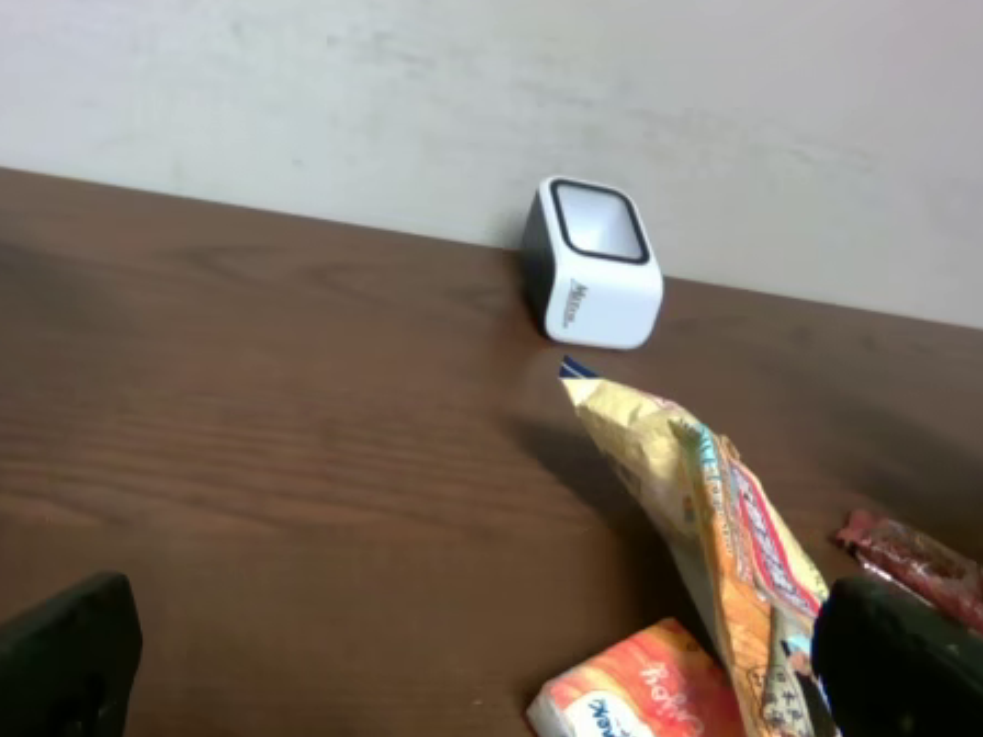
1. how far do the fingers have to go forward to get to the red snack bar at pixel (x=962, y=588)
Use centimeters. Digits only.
22.2
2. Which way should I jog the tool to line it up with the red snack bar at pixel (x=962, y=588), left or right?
right
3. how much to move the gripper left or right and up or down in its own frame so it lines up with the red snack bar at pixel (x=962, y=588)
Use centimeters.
26.8 right; 20.8 down
